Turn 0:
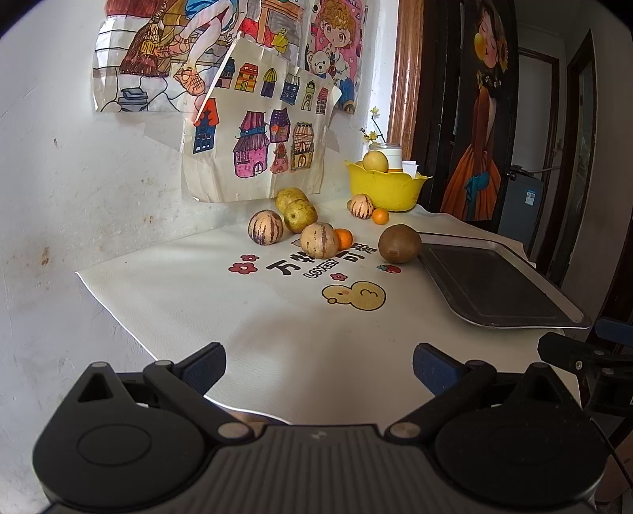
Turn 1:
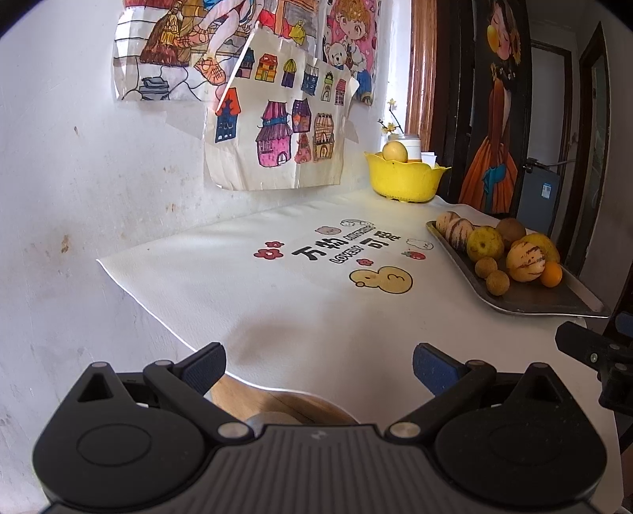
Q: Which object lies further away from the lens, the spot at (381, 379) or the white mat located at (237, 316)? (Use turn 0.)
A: The white mat located at (237, 316).
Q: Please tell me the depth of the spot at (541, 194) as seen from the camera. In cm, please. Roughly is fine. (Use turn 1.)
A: 151 cm.
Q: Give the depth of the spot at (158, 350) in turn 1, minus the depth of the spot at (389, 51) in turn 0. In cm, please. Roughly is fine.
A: -28 cm.
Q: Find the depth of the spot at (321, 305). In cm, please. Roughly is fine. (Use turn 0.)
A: 26 cm.
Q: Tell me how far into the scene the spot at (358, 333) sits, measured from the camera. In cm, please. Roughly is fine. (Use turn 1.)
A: 20 cm.
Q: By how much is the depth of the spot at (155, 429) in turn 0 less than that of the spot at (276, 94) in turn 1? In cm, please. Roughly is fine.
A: 35 cm.
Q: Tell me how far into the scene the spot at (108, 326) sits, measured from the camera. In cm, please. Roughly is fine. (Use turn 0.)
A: 20 cm.
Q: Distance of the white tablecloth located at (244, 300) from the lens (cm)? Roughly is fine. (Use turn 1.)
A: 23 cm.
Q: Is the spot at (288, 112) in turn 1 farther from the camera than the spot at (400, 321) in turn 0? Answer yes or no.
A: Yes.
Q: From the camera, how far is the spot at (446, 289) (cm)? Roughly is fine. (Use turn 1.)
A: 28 cm.
